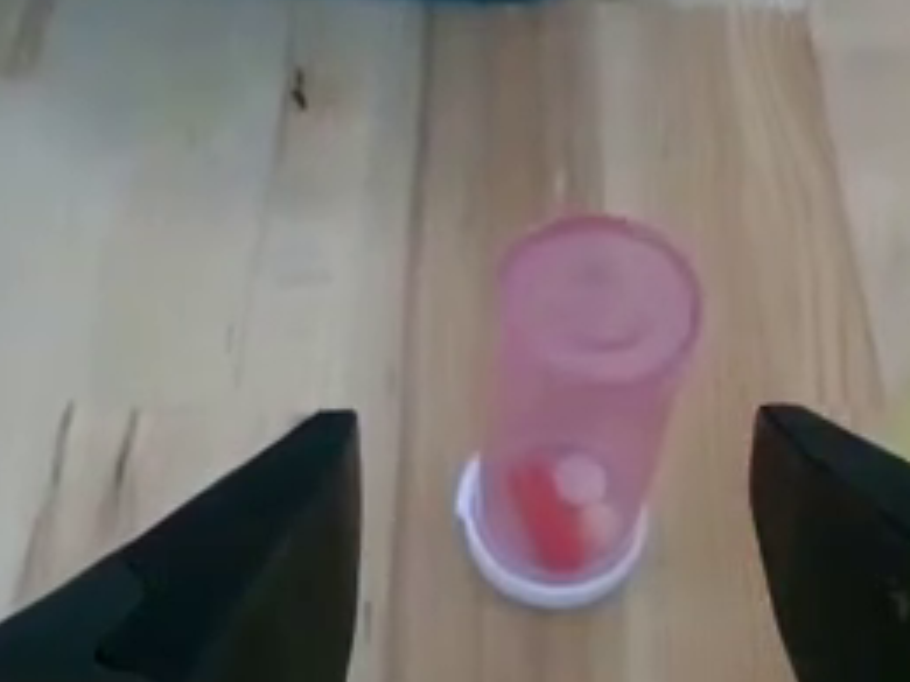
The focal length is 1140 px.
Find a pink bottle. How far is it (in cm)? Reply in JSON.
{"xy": [572, 435], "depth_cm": 13.1}
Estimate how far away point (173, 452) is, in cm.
17.7
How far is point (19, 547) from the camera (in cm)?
16.8
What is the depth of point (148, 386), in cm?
18.4
